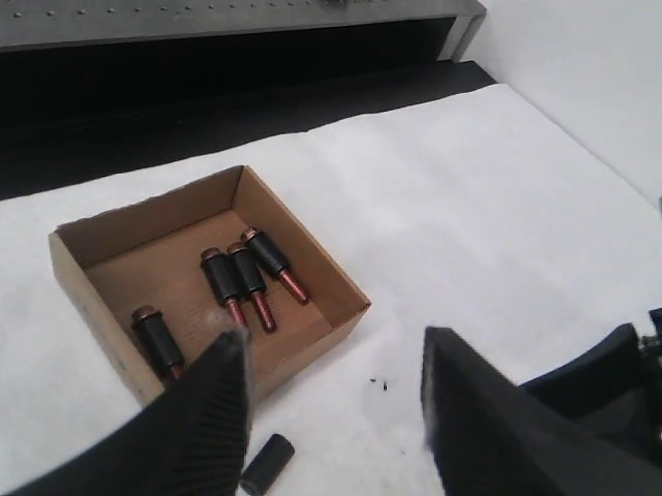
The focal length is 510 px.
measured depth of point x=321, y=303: 38.5cm
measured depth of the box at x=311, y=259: 37.4cm
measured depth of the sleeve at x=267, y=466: 29.8cm
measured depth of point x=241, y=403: 11.1cm
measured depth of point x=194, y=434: 8.0cm
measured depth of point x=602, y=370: 24.1cm
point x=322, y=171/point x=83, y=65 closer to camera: point x=83, y=65
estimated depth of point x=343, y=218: 46.0cm
